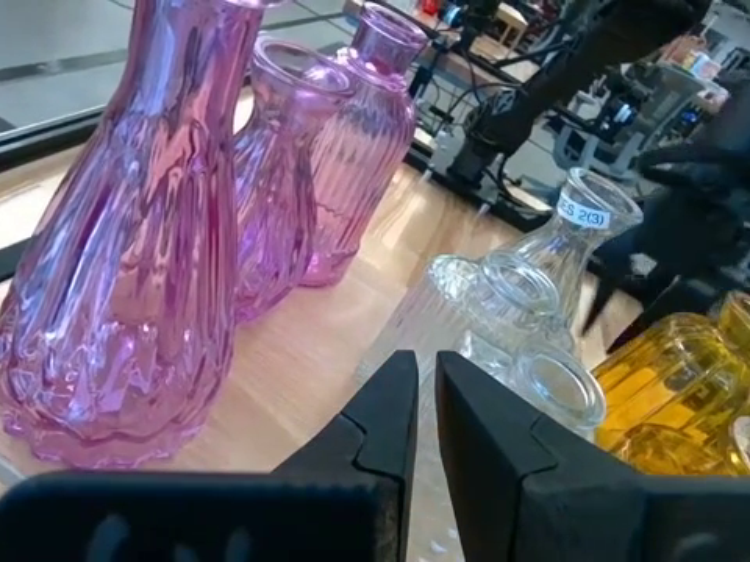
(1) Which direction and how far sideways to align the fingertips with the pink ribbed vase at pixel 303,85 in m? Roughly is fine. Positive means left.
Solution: +0.04
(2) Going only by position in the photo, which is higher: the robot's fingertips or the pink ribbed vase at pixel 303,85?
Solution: the pink ribbed vase at pixel 303,85
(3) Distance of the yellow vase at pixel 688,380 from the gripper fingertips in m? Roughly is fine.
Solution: 0.14
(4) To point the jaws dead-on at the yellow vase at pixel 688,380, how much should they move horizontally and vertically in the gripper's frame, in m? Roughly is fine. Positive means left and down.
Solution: (-0.11, +0.05)
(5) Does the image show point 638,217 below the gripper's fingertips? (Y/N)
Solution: N
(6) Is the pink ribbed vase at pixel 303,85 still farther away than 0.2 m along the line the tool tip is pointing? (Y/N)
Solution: N
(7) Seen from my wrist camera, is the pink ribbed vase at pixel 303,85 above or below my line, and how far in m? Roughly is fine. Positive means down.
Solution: -0.06
